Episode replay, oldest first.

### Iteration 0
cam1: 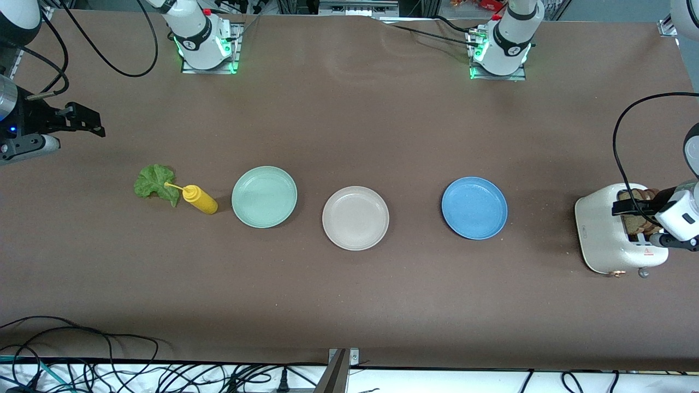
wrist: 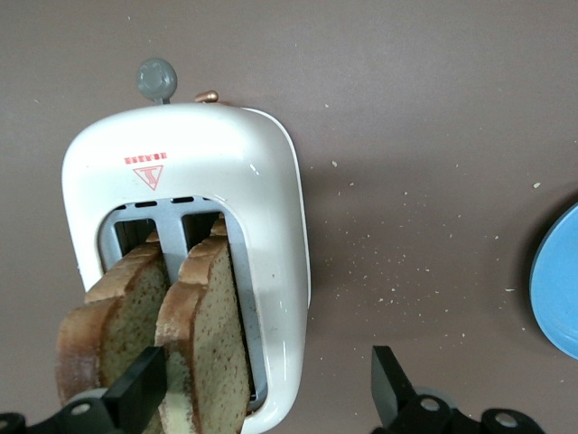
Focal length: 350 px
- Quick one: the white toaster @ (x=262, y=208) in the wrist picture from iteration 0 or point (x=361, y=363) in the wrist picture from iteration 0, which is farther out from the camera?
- point (x=361, y=363) in the wrist picture from iteration 0

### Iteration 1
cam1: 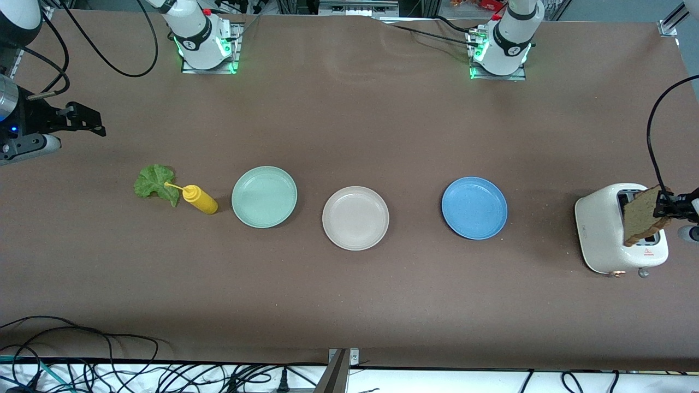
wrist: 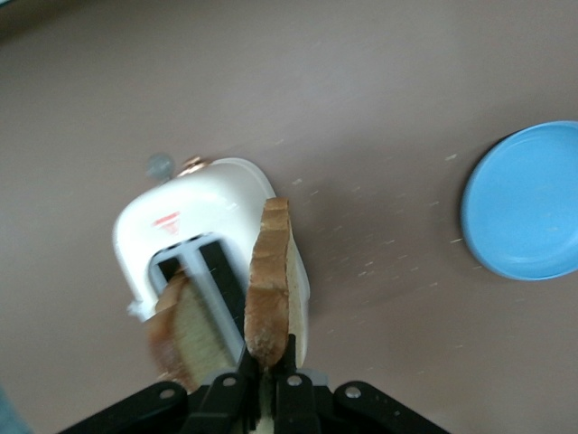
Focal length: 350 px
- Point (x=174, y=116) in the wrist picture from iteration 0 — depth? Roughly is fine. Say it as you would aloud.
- seven inches
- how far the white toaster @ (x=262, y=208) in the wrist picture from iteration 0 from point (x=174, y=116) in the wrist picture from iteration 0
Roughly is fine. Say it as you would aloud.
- three inches
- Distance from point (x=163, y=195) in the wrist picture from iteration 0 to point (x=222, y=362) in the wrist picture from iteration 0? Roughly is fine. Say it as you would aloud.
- four inches
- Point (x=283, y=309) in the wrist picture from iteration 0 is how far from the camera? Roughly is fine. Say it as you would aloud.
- eight inches
